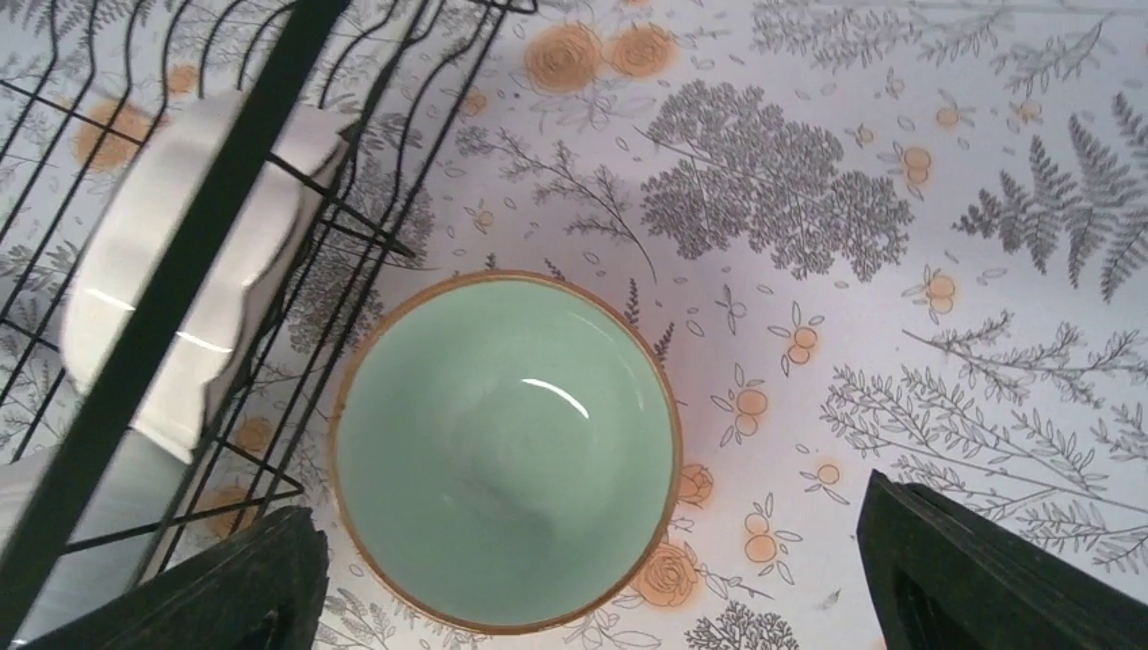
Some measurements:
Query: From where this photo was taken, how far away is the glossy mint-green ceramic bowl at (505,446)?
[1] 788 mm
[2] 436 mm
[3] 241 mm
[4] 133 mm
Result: 3
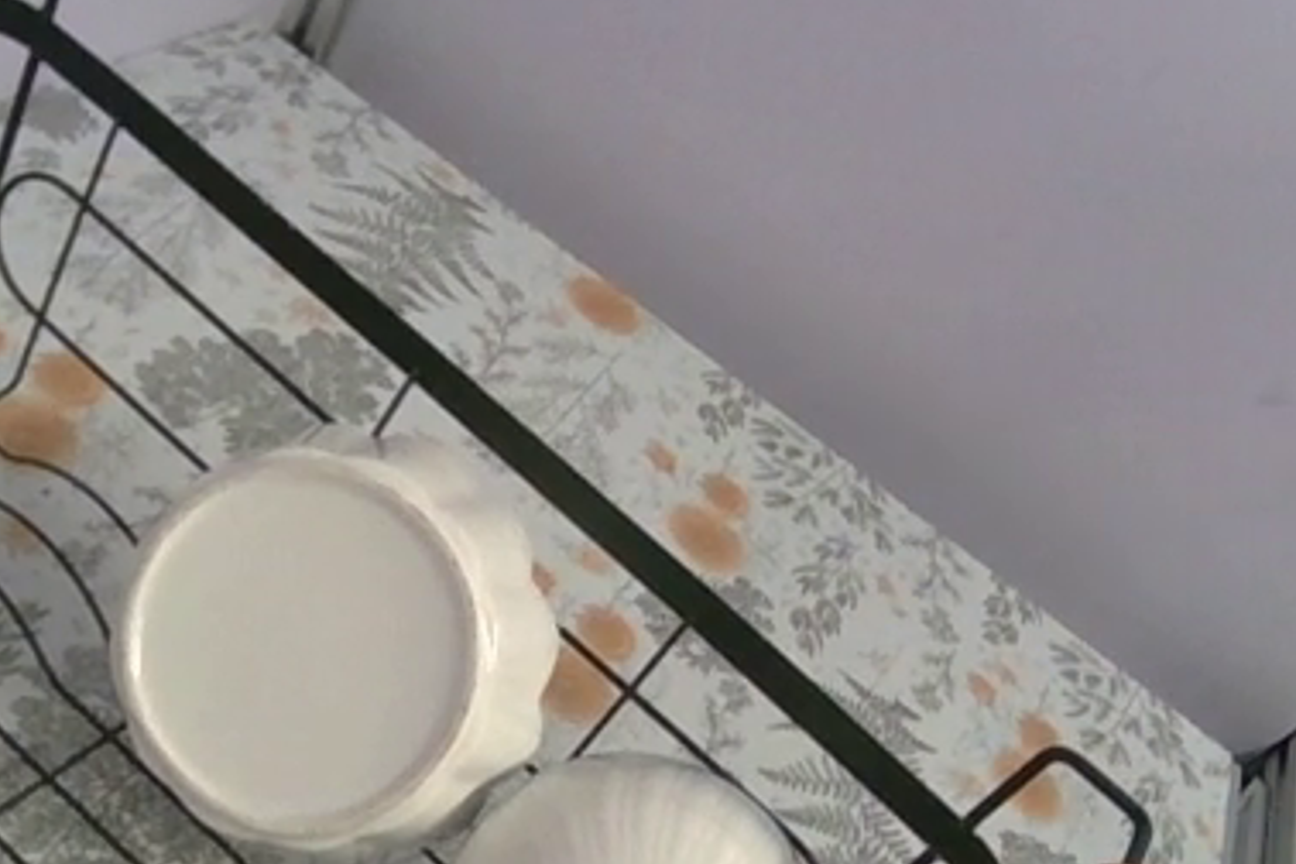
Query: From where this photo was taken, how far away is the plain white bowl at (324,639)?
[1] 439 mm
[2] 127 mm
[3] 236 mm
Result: 1
